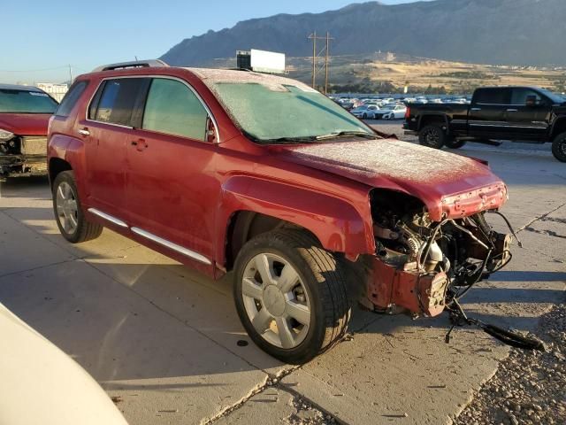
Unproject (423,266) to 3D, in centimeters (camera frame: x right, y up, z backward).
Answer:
(81, -31, -277)

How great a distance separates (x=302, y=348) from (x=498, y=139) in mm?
13429

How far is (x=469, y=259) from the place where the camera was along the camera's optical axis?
3992 millimetres

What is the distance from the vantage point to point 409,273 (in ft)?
8.64

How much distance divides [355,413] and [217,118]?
2073 millimetres

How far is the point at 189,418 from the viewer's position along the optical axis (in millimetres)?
2502

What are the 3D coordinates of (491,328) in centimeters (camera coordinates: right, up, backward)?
(137, -77, -316)

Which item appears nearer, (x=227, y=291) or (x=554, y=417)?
(x=554, y=417)

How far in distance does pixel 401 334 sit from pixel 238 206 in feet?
4.93

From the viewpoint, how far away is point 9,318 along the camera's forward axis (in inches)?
67.8

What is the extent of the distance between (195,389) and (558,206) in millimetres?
6817

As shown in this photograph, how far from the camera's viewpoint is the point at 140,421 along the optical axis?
247cm

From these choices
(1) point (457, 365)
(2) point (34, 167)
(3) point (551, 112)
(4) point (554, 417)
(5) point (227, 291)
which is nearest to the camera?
(4) point (554, 417)

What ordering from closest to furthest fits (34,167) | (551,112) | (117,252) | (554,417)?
(554,417) < (117,252) < (34,167) < (551,112)

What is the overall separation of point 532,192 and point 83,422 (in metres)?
8.87

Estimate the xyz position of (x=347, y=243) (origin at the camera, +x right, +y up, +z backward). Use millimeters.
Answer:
(346, -165, -2584)

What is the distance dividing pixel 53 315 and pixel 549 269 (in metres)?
4.54

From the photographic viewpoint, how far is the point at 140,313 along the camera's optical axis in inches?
142

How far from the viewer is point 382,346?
128 inches

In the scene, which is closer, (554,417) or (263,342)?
(554,417)

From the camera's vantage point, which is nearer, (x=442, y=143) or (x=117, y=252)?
(x=117, y=252)

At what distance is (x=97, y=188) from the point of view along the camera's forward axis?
4480 millimetres

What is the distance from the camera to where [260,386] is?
278cm
